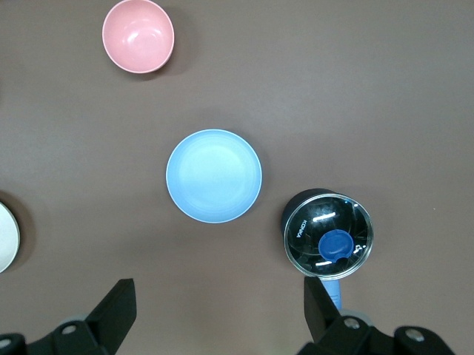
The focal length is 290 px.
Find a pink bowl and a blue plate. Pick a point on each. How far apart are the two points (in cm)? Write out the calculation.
Pink bowl: pixel (137, 29), depth ~ 57.3 cm
Blue plate: pixel (212, 169), depth ~ 61.3 cm
Gap across the image ~ 31.8 cm
Depth gap = 61.3 - 57.3 = 4.0 cm
Straight-line distance = sqrt(gap across the image**2 + depth gap**2) = sqrt(31.8**2 + 4.0**2) = 32.1 cm
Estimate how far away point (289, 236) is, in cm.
54.5
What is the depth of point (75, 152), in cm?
61.7
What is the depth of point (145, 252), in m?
0.642
